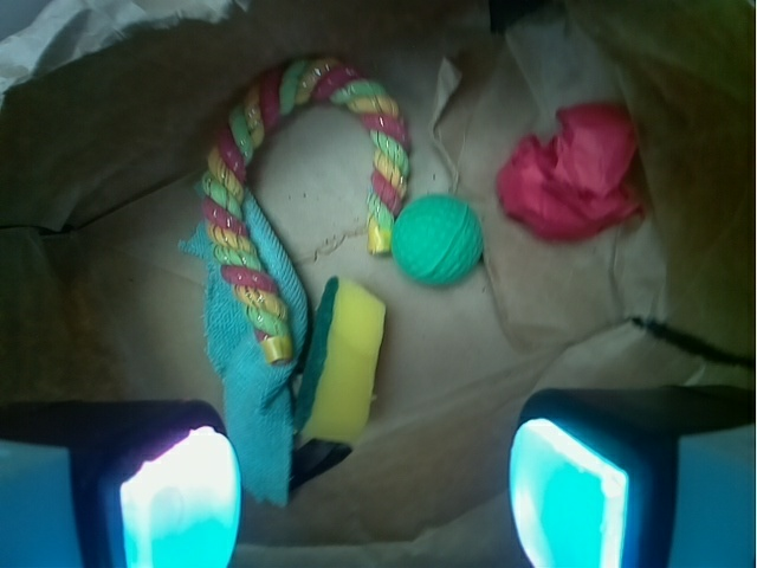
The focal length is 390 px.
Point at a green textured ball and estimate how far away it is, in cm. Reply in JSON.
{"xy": [438, 239], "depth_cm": 15.5}
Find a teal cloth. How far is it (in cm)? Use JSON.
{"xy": [256, 385], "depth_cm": 16.1}
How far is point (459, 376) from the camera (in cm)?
19.3
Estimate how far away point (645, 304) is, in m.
0.168
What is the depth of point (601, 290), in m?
0.181
